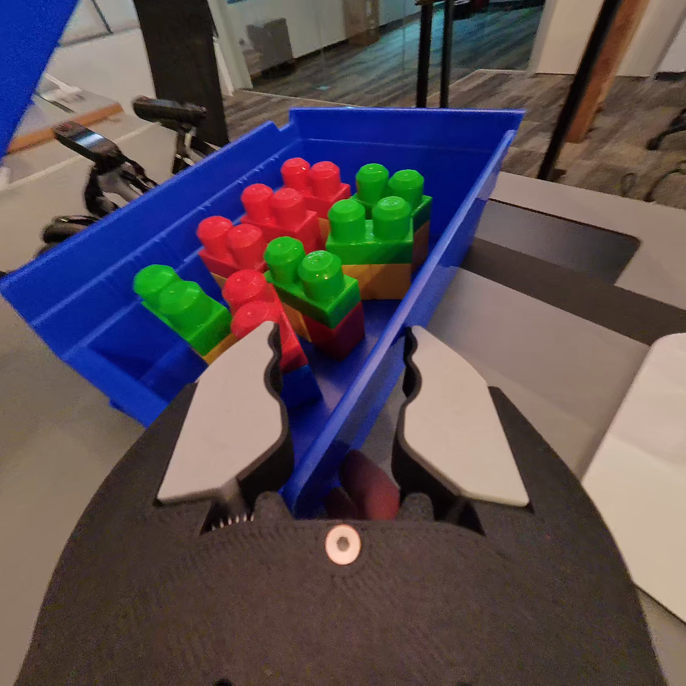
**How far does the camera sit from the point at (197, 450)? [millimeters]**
~70 mm

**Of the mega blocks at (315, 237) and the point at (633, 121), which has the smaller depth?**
the mega blocks at (315, 237)

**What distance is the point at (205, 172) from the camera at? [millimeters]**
~226 mm

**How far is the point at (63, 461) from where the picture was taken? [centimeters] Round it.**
~20 cm

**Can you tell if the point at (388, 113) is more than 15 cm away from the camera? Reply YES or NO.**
YES

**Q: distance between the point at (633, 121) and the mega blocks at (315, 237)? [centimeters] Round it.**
~302 cm

